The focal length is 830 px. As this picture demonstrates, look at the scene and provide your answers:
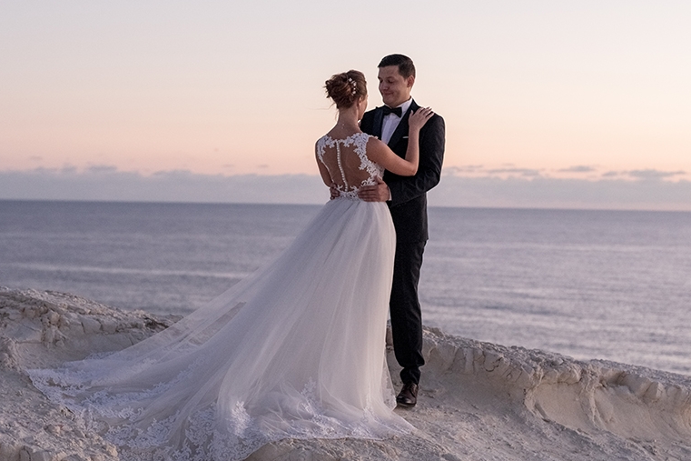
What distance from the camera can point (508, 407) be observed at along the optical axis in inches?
297

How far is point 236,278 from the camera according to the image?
44308 mm

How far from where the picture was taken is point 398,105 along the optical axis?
21.8ft

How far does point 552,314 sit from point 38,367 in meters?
28.0

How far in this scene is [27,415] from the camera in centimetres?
557

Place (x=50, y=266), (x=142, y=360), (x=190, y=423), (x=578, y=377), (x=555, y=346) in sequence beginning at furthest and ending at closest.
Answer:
(x=50, y=266) > (x=555, y=346) > (x=578, y=377) > (x=142, y=360) > (x=190, y=423)

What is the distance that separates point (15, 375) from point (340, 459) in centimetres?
274

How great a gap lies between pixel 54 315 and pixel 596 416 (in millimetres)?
5062

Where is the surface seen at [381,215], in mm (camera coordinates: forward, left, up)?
(6386, -281, 112)

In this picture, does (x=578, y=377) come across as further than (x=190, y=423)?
Yes

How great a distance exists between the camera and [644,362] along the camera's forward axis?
2383cm

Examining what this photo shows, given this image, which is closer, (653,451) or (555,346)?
(653,451)

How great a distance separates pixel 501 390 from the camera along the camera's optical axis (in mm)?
7733

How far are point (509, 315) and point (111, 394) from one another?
91.3 ft

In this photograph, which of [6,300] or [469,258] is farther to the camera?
[469,258]

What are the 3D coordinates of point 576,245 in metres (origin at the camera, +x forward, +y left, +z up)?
(78.12, -21.78, -1.37)

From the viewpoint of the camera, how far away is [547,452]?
22.4 ft

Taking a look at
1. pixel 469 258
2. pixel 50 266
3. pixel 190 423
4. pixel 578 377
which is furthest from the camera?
pixel 469 258

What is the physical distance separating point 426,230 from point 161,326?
109 inches

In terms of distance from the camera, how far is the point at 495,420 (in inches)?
285

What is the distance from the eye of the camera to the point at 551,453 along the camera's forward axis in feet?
22.4

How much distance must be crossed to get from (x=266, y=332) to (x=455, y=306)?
29307 millimetres

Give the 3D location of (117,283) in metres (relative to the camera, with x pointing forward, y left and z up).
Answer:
(41.80, 11.51, -2.66)
